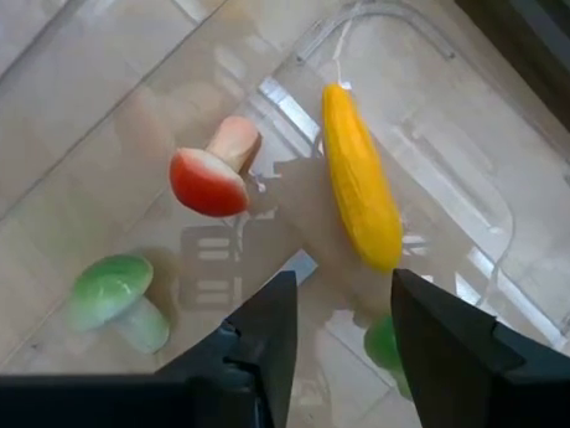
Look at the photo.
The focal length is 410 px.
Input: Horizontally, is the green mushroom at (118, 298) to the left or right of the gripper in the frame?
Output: left
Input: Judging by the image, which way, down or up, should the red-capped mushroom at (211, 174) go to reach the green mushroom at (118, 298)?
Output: down
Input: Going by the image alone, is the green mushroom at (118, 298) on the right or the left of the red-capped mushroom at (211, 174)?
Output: left
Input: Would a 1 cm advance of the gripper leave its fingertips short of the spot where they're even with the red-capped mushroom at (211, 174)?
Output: Yes.
